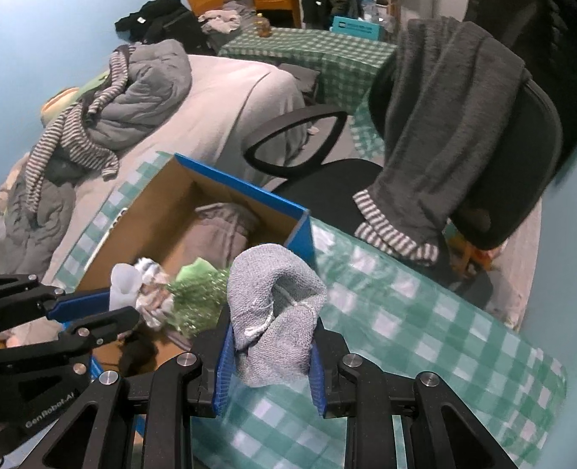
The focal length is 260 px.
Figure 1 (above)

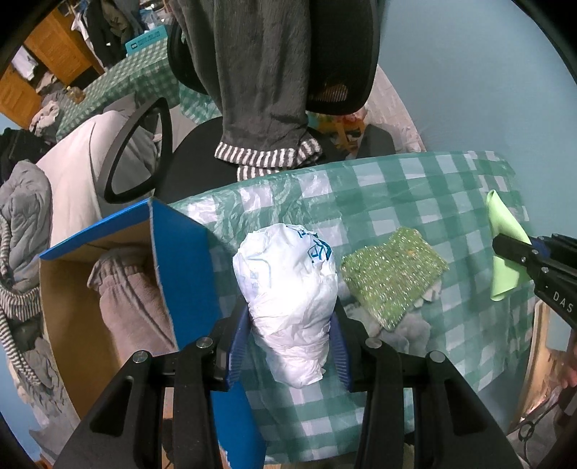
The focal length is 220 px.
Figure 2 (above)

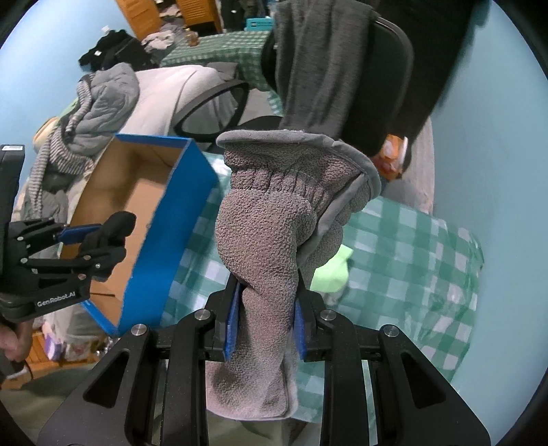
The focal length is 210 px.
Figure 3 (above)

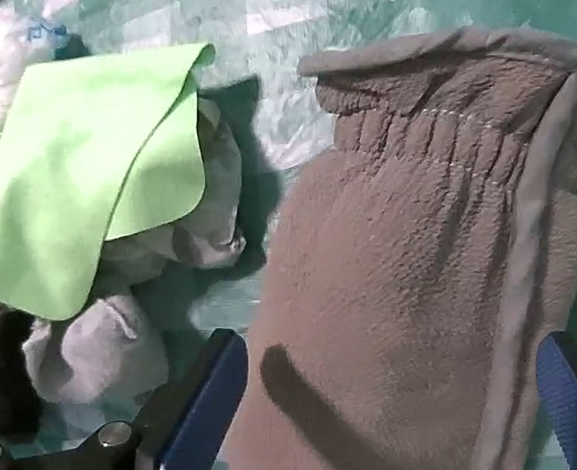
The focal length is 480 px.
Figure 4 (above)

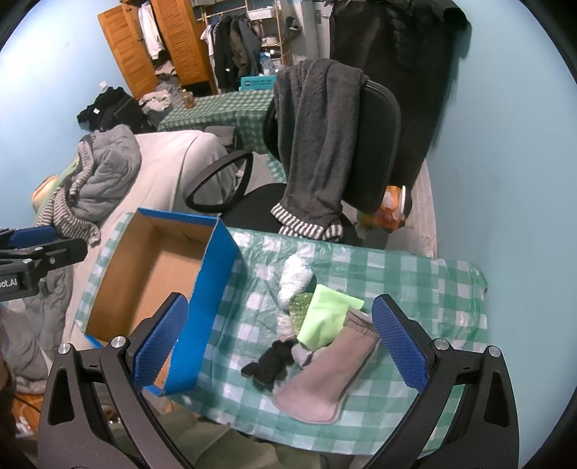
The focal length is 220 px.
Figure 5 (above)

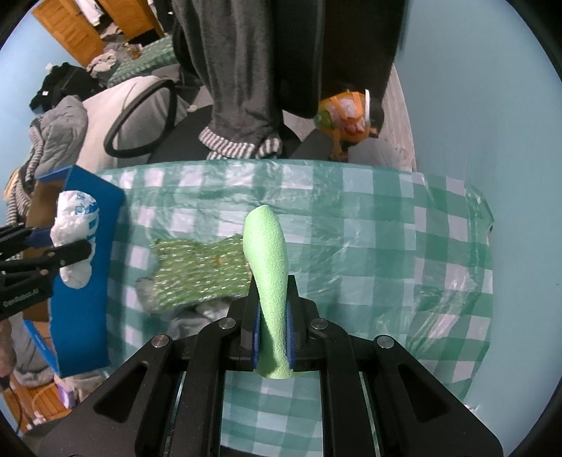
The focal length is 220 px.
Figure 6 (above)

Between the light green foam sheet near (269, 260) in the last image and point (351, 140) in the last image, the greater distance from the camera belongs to point (351, 140) in the last image.
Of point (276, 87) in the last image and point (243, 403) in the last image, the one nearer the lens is point (243, 403) in the last image.
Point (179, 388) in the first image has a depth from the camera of 6.0 centimeters.
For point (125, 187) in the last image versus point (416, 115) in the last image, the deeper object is point (416, 115) in the last image.
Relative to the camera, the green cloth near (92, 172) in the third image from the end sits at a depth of 16.2 centimeters.
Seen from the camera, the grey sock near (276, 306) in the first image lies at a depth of 10.5 centimeters.
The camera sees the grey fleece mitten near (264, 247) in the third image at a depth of 9.8 centimeters.
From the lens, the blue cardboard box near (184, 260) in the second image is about 17.4 centimeters away.
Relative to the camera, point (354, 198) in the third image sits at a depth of 11.1 centimeters.
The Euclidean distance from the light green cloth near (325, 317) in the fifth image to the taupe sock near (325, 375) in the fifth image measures 8.8 centimeters.
